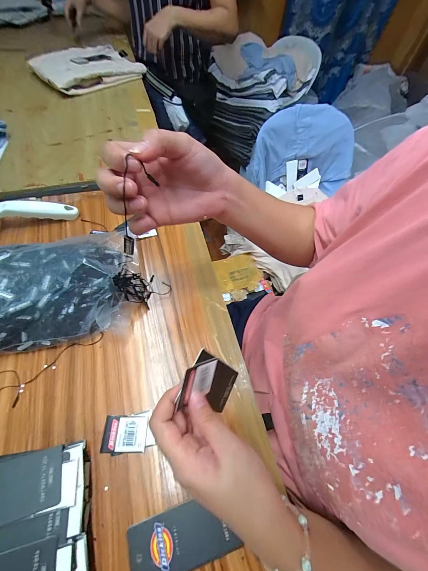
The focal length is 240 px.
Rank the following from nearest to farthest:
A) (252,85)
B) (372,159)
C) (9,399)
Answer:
(9,399) → (372,159) → (252,85)

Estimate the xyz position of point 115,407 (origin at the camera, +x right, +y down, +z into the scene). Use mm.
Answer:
(-123, 152, 296)

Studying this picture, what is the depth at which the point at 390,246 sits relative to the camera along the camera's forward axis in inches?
7.39

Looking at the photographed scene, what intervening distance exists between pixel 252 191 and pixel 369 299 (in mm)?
164

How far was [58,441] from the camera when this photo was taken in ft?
0.890

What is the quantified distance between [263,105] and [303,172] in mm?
526

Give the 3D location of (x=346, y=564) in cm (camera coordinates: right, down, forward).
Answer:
(10.4, 22.0, 18.7)

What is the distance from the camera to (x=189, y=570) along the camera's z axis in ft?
0.751

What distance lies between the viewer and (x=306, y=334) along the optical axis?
25.0 centimetres

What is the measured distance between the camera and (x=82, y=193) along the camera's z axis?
475mm

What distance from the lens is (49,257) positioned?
352 mm

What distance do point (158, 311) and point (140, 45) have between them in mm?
957

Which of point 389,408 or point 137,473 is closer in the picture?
point 389,408

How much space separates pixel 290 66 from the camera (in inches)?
50.16

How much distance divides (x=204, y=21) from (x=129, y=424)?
1.026m

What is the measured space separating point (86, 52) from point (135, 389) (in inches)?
37.83

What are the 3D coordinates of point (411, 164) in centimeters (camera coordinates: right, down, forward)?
(16.4, -10.0, 19.8)

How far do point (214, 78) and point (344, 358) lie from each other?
1.613m

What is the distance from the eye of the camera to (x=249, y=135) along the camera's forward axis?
132.7cm

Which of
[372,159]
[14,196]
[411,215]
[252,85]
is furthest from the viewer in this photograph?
[252,85]

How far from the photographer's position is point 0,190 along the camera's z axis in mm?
451

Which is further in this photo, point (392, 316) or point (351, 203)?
point (351, 203)

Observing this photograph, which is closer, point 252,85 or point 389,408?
point 389,408
